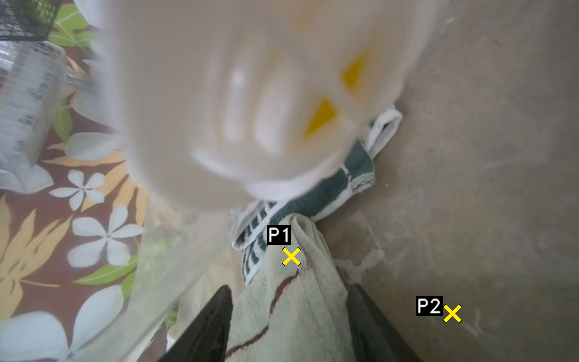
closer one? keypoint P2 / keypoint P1 keypoint P2
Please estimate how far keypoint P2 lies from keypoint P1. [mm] approx. 76 millimeters
